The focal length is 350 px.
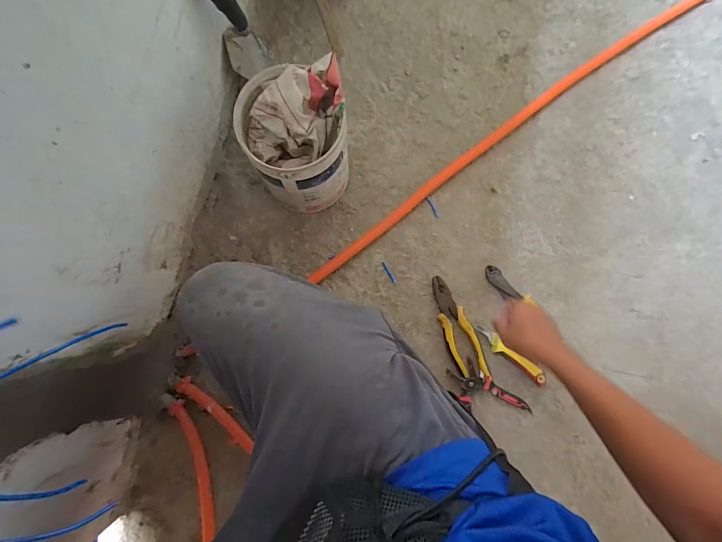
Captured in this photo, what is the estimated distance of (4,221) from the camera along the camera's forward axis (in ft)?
1.04

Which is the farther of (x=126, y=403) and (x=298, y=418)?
(x=126, y=403)

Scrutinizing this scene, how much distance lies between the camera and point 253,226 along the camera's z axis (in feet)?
2.30

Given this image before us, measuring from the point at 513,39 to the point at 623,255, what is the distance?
0.52 meters

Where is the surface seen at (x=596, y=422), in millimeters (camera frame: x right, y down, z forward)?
(269, 173, 397)

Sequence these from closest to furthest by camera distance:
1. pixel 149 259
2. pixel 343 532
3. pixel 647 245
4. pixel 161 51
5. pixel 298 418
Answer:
1. pixel 343 532
2. pixel 298 418
3. pixel 161 51
4. pixel 149 259
5. pixel 647 245

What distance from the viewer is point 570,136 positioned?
739 millimetres

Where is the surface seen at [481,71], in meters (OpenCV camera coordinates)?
(0.262, -0.434, 0.759)

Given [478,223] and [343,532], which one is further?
[478,223]

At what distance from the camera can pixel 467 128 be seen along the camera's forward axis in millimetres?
740

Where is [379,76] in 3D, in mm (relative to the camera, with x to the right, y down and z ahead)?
(40, -417, 748)

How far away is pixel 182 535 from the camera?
0.64m

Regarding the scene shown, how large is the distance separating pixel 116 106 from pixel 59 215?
0.14 meters

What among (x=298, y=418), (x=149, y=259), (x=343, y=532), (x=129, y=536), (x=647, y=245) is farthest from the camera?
(x=647, y=245)

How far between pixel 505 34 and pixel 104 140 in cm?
79.7

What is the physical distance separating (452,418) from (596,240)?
530 mm

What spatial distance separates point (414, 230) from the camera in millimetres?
708

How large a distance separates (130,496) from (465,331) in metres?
0.68

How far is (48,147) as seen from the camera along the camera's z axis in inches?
13.41

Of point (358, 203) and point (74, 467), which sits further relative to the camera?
point (358, 203)

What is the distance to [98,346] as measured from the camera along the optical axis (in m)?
0.47

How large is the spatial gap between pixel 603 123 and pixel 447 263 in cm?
46.2

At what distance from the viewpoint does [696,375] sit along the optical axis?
687 millimetres
